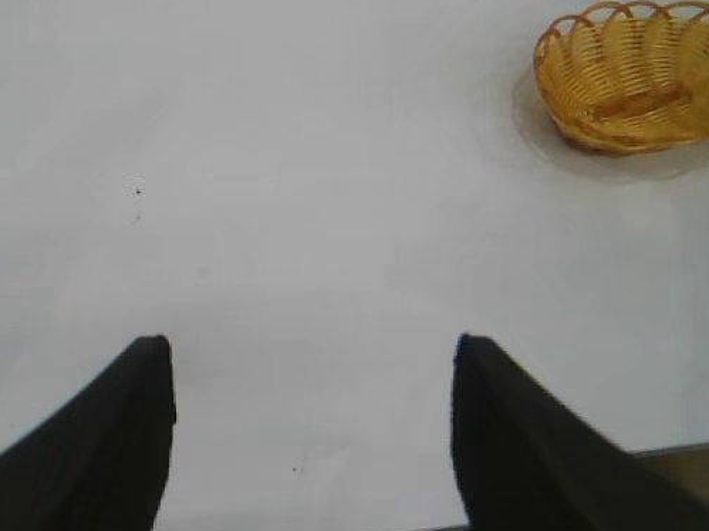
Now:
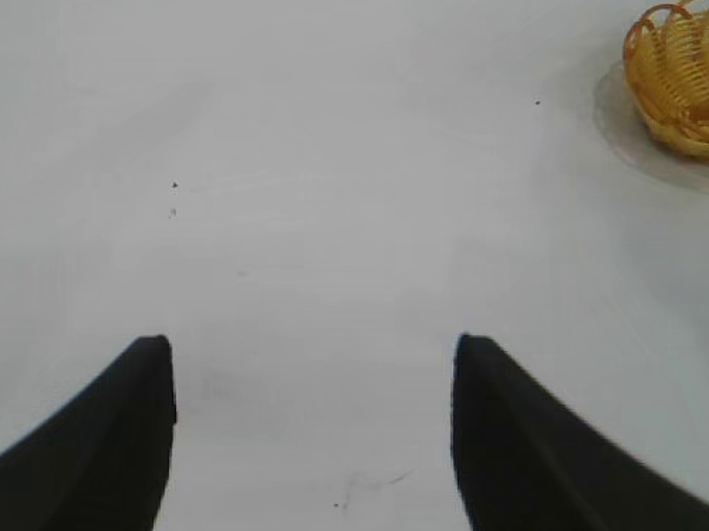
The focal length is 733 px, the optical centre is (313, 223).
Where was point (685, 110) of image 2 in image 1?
[589, 108]
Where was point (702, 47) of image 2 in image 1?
[604, 51]
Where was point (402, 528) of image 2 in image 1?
[351, 485]
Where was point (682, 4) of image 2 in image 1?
[585, 15]
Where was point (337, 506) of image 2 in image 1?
[295, 469]
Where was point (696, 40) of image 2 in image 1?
[599, 45]
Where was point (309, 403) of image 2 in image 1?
[267, 383]
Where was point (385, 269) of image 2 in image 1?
[331, 260]
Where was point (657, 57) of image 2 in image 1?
[564, 61]
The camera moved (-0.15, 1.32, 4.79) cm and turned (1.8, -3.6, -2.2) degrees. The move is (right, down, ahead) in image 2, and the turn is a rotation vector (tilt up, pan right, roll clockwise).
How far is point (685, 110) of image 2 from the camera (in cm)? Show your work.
In image 1: (589, 108)
Lens distortion: small
With the camera's turn undone = (589, 108) rotated by (-1.8, 3.6, 2.2) degrees = (646, 141)
Shift in x = 646 − 685 = -39 px
Pixels from centre = 646 − 313 = 333 px
Depth = (focal length × move right − pixels from centre × move ahead) / shift = (733 × (-0.15) − 333 × 4.79) / (-39) = (-109.95 − 1595.07) / (-39) = -1705.02 / (-39) = 43.7 cm
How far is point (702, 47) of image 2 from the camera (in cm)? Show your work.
In image 1: (604, 51)
Lens distortion: small
With the camera's turn undone = (604, 51) rotated by (-1.8, 3.6, 2.2) degrees = (663, 83)
Shift in x = 663 − 702 = -39 px
Pixels from centre = 663 − 313 = 350 px
Depth = (focal length × move right − pixels from centre × move ahead) / shift = (733 × (-0.15) − 350 × 4.79) / (-39) = (-109.95 − 1676.5) / (-39) = -1786.45 / (-39) = 45.8 cm
